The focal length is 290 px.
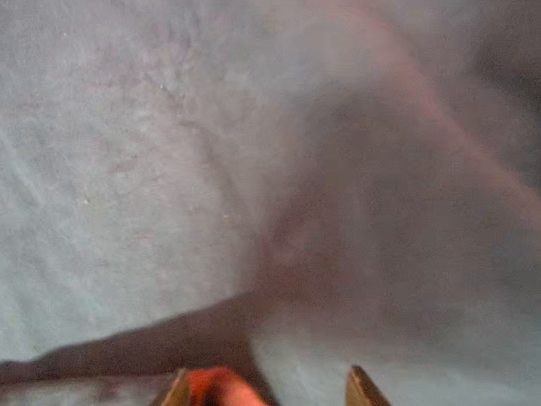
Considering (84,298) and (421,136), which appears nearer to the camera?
(421,136)

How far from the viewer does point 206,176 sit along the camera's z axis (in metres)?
0.134

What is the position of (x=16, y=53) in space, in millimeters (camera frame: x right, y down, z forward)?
(-134, -73, 154)

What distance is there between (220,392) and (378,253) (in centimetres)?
8.6

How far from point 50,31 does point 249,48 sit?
10.7cm

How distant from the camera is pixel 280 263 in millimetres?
127

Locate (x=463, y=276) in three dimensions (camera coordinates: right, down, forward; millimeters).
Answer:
(75, 27, 115)

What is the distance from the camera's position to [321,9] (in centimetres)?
12.8

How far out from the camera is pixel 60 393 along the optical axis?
138mm

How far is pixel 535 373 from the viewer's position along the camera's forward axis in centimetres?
10.9

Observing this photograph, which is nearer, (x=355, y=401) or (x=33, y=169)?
(x=355, y=401)

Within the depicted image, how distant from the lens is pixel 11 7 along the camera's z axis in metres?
0.156

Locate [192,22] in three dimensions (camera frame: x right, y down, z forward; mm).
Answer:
(-36, -77, 138)

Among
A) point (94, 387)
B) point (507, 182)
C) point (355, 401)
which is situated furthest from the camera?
point (94, 387)

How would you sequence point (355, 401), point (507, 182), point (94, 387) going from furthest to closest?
1. point (94, 387)
2. point (507, 182)
3. point (355, 401)

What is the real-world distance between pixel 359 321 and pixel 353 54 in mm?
103

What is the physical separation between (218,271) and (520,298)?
120mm

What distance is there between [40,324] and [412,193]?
0.620 ft

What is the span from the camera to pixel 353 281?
0.399 ft

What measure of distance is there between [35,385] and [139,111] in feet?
0.464

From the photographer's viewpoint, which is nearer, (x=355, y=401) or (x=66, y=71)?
(x=355, y=401)

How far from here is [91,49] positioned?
0.146m

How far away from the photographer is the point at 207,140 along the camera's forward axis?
134 mm
